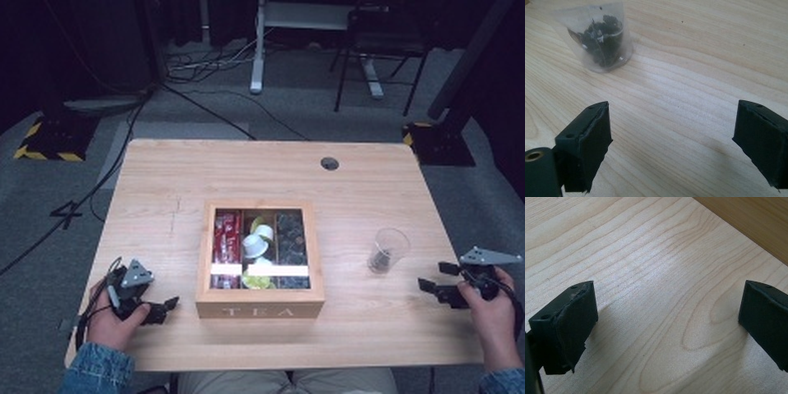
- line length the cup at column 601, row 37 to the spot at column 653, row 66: 48 mm.
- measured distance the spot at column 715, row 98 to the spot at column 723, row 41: 62 mm.
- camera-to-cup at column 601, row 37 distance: 138 mm.
